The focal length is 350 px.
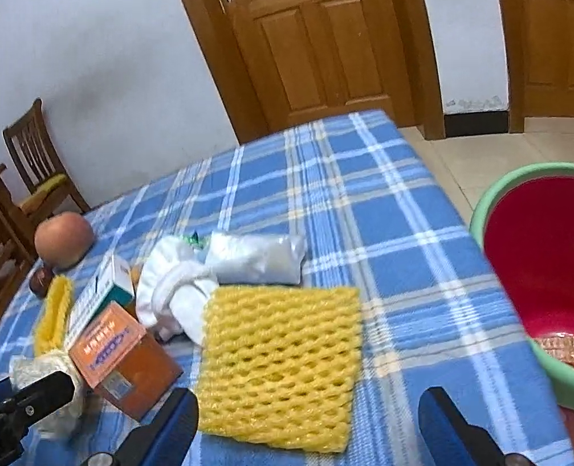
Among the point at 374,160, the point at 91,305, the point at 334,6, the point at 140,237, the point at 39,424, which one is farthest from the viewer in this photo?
the point at 334,6

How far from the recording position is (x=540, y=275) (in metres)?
0.332

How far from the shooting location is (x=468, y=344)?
148 mm

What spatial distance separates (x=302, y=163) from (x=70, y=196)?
185.3cm

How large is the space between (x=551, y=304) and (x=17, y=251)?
1.412 m

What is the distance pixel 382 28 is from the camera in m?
1.466

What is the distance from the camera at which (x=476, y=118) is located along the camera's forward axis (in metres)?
1.462

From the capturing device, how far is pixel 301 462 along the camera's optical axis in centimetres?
12.9

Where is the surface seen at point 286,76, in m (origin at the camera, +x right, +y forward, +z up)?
(-0.012, 1.691, 0.821)

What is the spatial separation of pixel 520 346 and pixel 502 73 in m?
1.687

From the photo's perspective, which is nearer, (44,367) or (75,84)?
(44,367)

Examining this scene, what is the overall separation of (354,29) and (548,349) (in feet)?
5.354

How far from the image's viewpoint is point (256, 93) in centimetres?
176.0

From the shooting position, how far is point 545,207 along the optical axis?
28.5cm

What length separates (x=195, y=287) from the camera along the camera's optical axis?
199mm

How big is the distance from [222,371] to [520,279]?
0.347 m

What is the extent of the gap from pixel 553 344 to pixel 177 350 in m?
0.441

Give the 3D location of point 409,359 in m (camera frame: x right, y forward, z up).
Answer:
(0.060, 0.154, -0.060)

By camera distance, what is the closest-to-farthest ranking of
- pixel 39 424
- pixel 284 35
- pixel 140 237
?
pixel 39 424 → pixel 140 237 → pixel 284 35

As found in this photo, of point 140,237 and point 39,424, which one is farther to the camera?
point 140,237

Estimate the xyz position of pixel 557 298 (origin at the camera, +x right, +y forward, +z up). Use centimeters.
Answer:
(34.5, 34.4, -6.7)

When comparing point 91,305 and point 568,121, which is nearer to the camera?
point 91,305

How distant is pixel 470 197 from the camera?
1.146 metres
